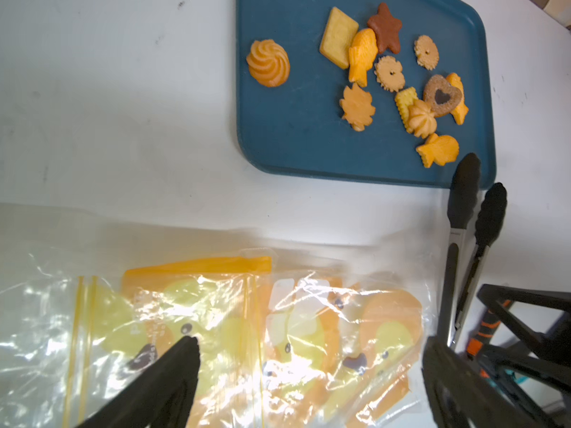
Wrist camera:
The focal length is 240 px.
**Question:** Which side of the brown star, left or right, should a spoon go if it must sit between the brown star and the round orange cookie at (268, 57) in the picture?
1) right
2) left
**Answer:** 2

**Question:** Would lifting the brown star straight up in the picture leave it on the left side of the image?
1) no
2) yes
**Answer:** 1

